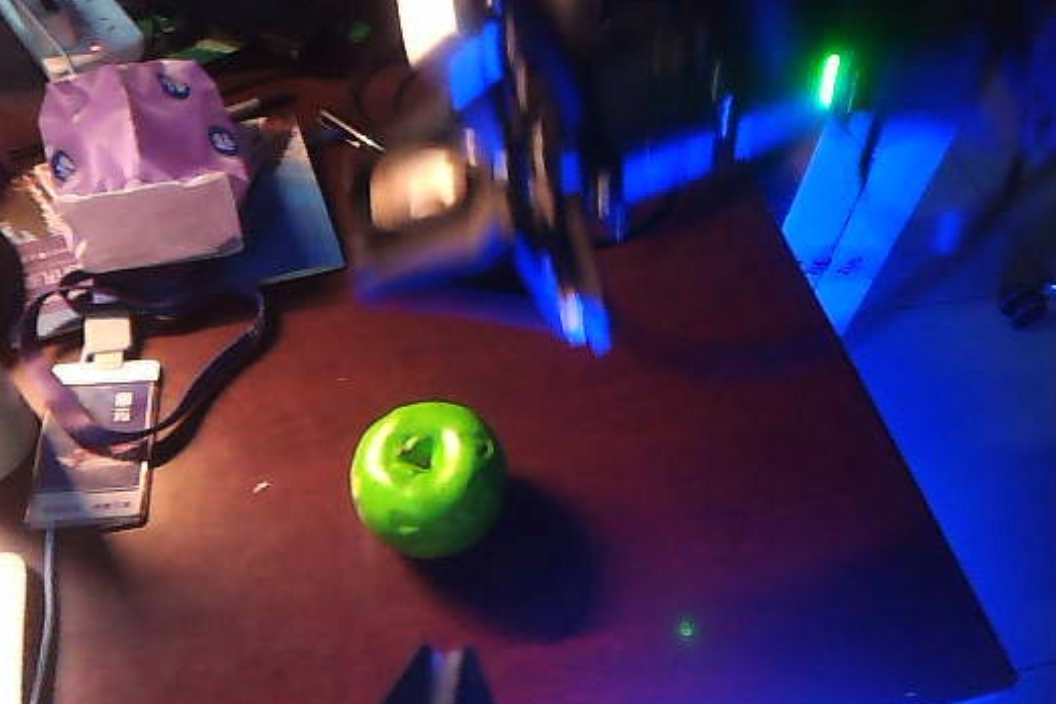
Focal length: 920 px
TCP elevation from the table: 395 millimetres.
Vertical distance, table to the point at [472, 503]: 60 millimetres.
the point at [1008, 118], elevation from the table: 299 millimetres.
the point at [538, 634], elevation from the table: 0 millimetres.
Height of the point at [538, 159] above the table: 261 millimetres.
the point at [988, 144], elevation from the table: 287 millimetres.
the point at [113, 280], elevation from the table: 17 millimetres.
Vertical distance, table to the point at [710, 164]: 251 millimetres.
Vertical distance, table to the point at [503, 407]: 0 millimetres.
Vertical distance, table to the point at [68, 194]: 86 millimetres.
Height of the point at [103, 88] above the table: 87 millimetres.
